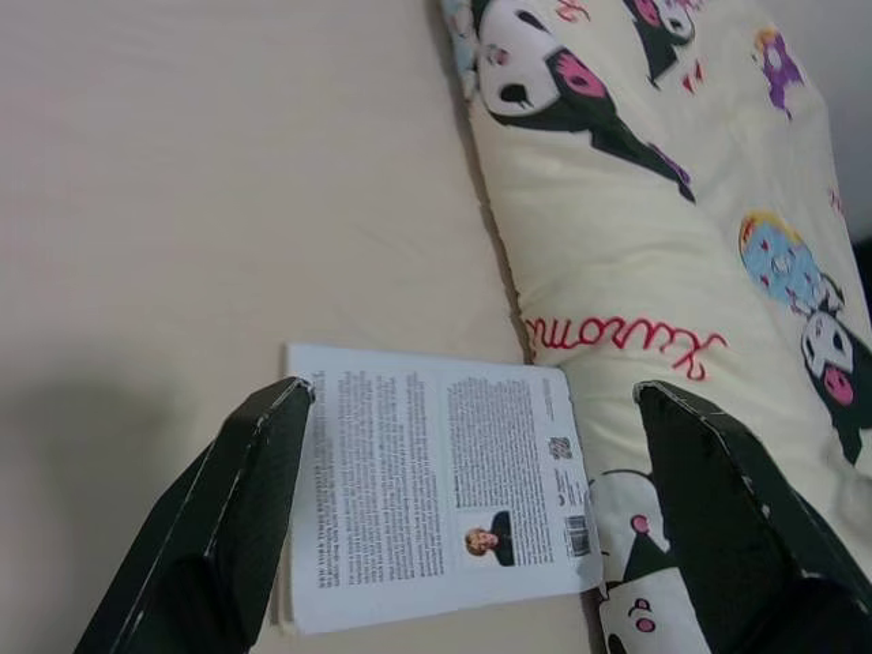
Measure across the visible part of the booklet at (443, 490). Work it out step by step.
Real span ≈ 14.7 cm
Endpoints: (442, 612), (446, 358)
Apparent span = √((446 - 442)² + (612 - 358)²) = 254 px
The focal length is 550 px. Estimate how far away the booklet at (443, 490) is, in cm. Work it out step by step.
Depth = focal length × real span / apparent span = 550 × 14.7 / 254 = 31.8 cm
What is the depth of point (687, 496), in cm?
9.1
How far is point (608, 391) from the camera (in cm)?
37.0
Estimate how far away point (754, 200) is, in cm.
62.0
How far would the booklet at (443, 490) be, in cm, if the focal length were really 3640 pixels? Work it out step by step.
Depth = focal length × real span / apparent span = 3640 × 14.7 / 254 = 210.7 cm
